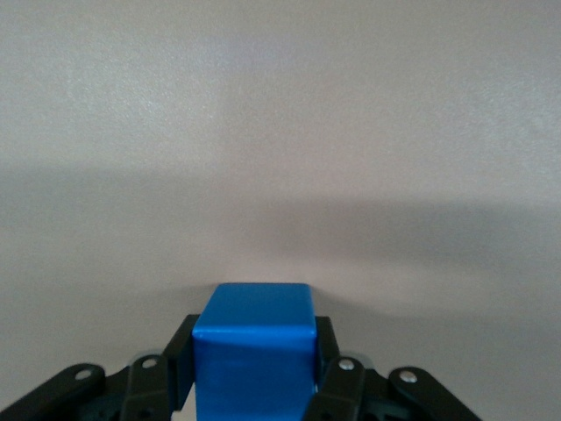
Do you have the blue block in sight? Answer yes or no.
yes
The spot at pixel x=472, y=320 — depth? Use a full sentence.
The photo places the spot at pixel x=472, y=320 at a depth of 6.9 inches.
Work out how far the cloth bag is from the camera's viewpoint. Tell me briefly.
The camera can't see the cloth bag from here.
